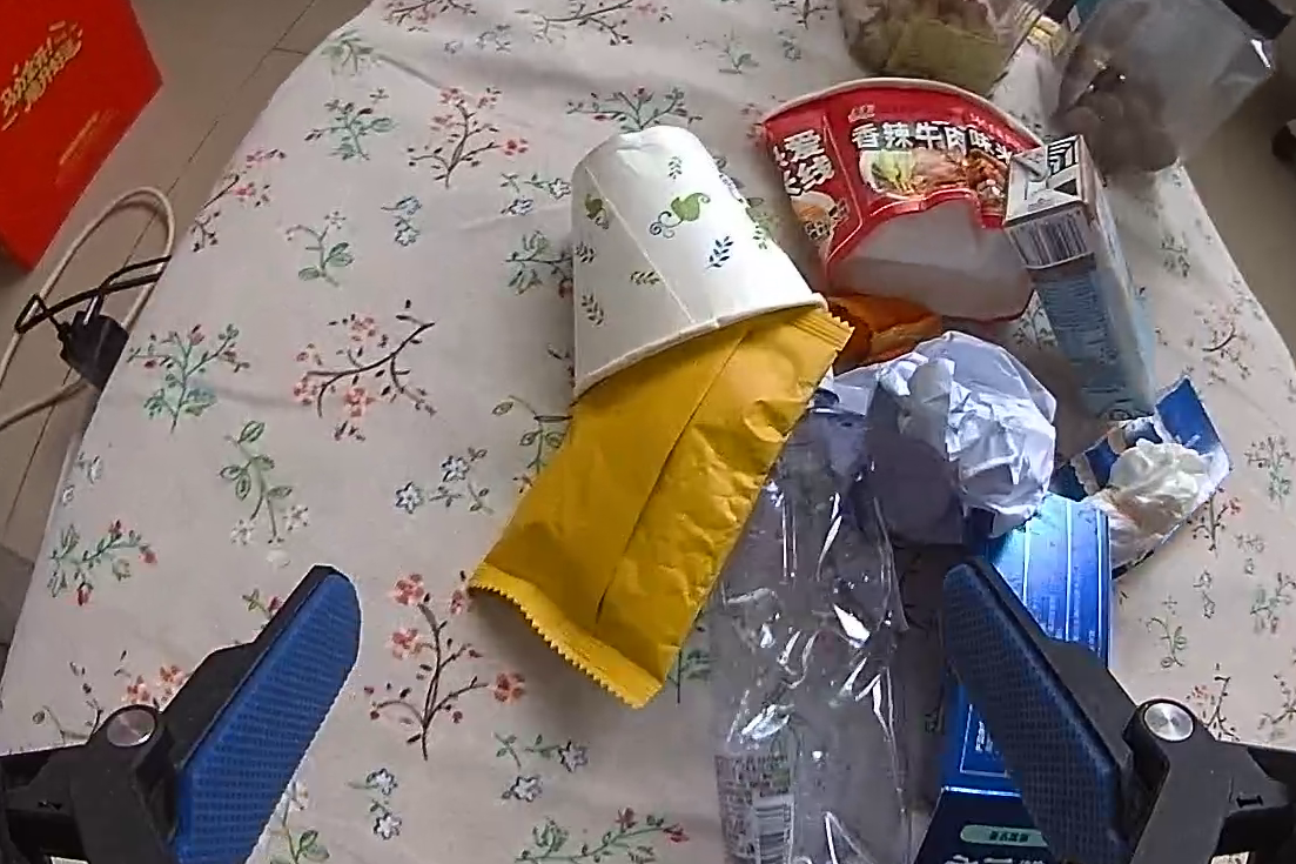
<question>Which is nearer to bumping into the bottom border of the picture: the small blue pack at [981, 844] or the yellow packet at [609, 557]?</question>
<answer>The small blue pack.</answer>
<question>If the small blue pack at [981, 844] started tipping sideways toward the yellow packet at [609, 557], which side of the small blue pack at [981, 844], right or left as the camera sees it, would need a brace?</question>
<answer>Left.</answer>
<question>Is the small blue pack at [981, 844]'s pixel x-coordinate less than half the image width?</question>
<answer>No.</answer>
